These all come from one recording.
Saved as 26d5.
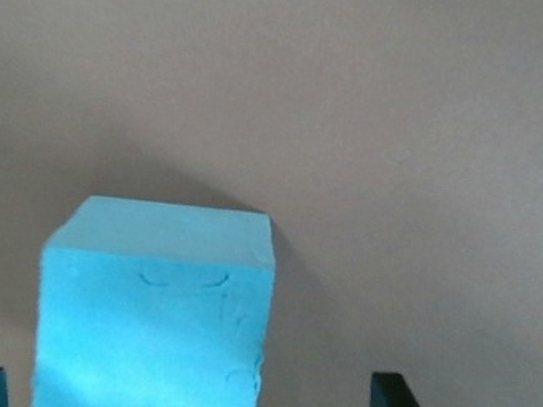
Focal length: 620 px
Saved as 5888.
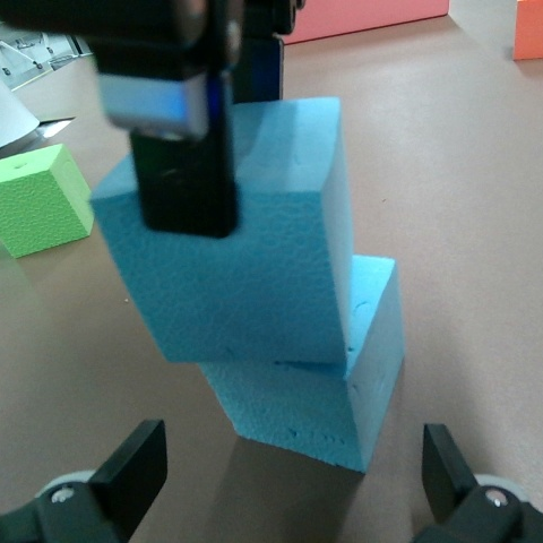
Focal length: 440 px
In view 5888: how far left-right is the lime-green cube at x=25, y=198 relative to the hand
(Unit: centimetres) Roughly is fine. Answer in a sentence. The side offset from the fingertips to the lime-green cube at x=25, y=198 works out to 21 cm left.
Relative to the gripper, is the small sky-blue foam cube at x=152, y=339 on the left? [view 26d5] Yep
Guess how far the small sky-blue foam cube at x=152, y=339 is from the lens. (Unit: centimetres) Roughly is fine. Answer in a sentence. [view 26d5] In camera coordinates, the small sky-blue foam cube at x=152, y=339 has a depth of 16 cm.
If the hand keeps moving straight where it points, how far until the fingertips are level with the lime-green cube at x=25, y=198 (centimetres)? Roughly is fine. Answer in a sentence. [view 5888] The forward distance from the fingertips along the gripper's axis to the lime-green cube at x=25, y=198 is 17 cm.
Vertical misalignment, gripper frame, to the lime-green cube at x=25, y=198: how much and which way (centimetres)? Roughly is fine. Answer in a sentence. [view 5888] For the arm to point straight at the lime-green cube at x=25, y=198, its up/down shift in the gripper's own frame is 10 cm up.
